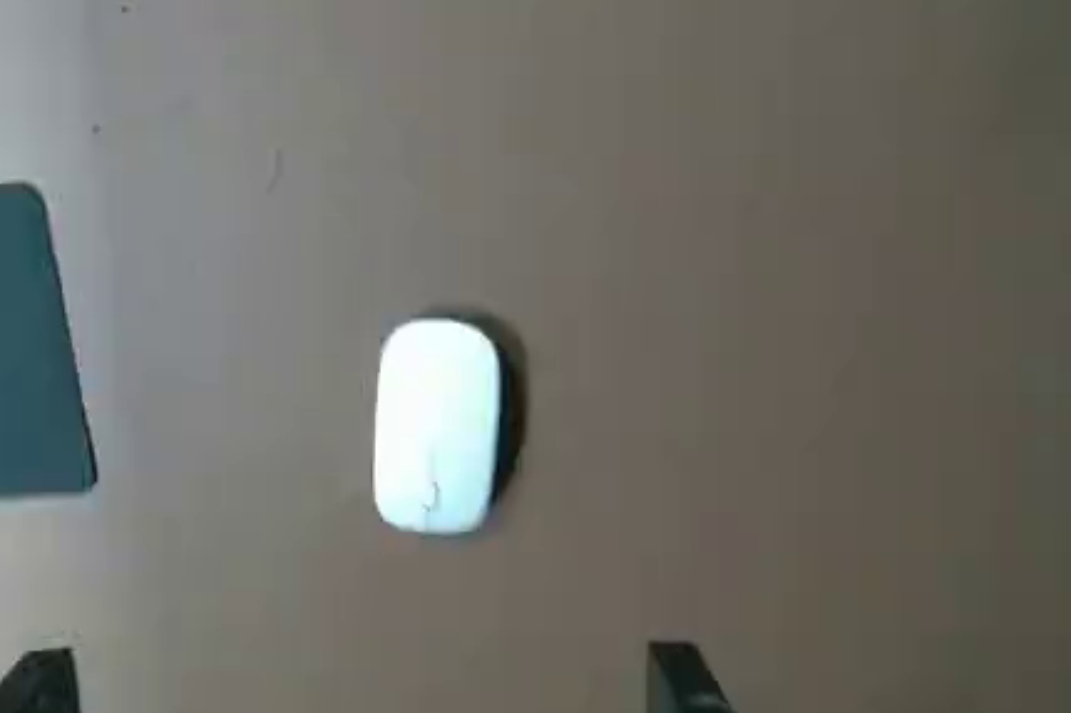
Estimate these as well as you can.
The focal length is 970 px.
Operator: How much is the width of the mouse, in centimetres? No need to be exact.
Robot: 6 cm
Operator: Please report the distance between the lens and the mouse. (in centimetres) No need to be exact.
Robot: 46 cm
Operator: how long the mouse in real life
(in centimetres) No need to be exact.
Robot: 11 cm
